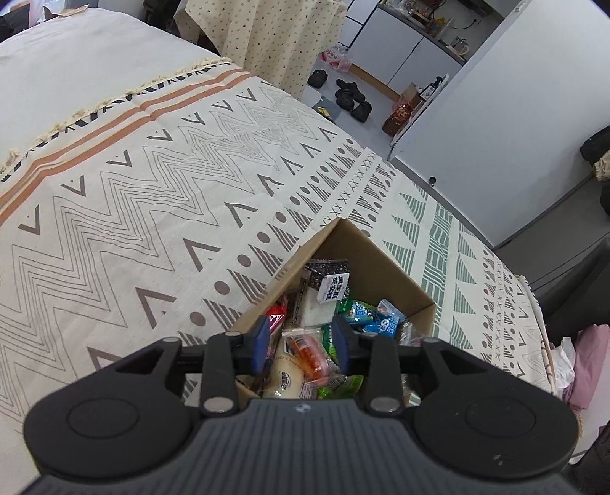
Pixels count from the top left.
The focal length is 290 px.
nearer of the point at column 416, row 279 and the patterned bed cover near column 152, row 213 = The patterned bed cover near column 152, row 213
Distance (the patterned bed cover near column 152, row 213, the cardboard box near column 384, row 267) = 27.7 centimetres
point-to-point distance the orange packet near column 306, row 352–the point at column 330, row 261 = 9.3 centimetres
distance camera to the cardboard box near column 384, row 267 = 30.1 centimetres
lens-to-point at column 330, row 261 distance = 28.1 centimetres
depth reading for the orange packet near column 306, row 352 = 23.8 centimetres
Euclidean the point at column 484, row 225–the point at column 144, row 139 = 179.9 centimetres
